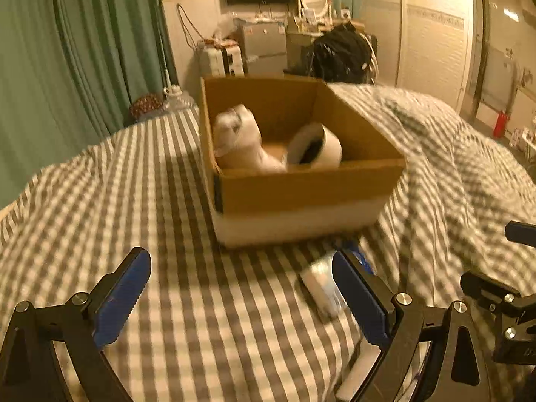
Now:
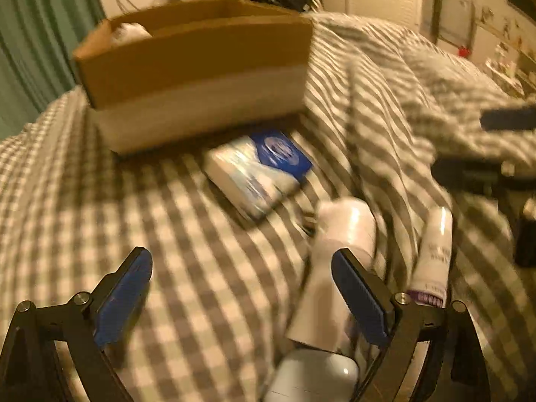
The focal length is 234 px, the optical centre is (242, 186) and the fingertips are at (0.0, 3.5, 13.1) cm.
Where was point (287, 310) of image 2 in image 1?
[338, 378]
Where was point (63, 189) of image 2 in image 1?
[165, 262]
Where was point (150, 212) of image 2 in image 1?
[253, 303]
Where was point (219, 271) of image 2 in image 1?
[303, 353]
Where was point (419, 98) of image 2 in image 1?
[462, 216]
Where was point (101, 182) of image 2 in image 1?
[204, 264]
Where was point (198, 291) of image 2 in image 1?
[288, 366]
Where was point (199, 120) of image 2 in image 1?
[299, 231]
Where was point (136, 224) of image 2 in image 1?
[242, 313]
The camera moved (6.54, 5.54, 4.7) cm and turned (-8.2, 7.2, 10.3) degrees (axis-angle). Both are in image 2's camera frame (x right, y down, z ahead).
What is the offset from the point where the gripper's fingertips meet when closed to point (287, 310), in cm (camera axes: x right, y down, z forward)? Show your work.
Match in image 1: (338, 378)
Lens distortion: too large to triangulate
Depth by eye: about 11.9 cm
Right of the camera: about 2.6 cm
Down from the camera: about 7.1 cm
Offset = (right, down, depth) - fingertips = (2.6, 7.1, 11.9) - (0.0, 3.5, 13.1) = (2.6, 3.6, -1.2) cm
Between the fingers? no
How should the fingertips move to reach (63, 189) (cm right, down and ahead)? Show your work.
Match in image 1: (165, 262)
Lens distortion: too large to triangulate
Depth by eye: about 16.9 cm
Right of the camera: about -16.6 cm
Down from the camera: about 0.3 cm
Offset = (right, down, depth) - fingertips = (-16.6, 0.3, 16.9) - (0.0, 3.5, 13.1) = (-16.6, -3.2, 3.8) cm
Between the fingers? no
